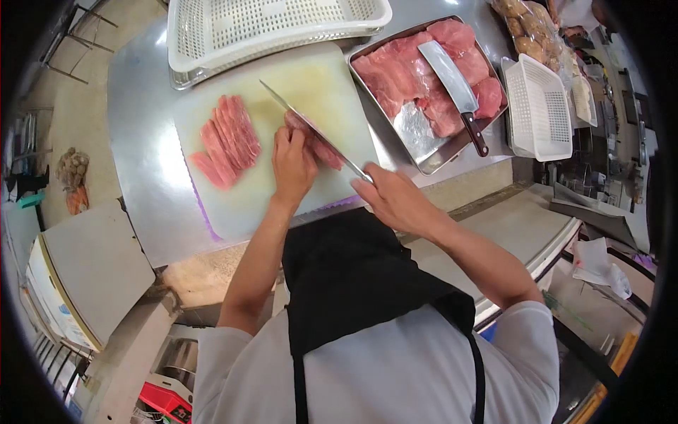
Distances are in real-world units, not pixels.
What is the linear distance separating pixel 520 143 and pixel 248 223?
0.86 metres

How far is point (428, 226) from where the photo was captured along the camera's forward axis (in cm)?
26.6

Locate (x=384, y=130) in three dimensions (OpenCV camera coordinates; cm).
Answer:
(12.2, -17.2, 47.1)

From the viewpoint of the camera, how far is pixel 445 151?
0.49 metres

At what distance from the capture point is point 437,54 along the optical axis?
14.90 inches

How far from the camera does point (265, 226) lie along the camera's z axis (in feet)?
1.23

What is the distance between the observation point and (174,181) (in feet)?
1.35

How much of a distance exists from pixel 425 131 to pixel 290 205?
0.36m

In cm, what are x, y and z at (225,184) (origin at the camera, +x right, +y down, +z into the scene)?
(-21.4, -4.2, 40.2)

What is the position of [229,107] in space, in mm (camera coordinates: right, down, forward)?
(-198, -191, 358)

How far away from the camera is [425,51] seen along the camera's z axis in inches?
14.72

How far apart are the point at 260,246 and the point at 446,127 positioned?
19.01 inches

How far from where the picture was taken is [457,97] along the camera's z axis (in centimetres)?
39.9

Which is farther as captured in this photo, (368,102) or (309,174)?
(368,102)

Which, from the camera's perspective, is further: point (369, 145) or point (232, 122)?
point (369, 145)

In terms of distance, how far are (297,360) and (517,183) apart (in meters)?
2.37

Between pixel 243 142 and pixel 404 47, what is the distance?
41.3cm

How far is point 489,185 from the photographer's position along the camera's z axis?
1.55 meters

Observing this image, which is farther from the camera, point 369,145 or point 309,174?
point 369,145

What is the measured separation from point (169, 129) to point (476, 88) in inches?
30.91

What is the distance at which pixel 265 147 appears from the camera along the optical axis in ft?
1.35
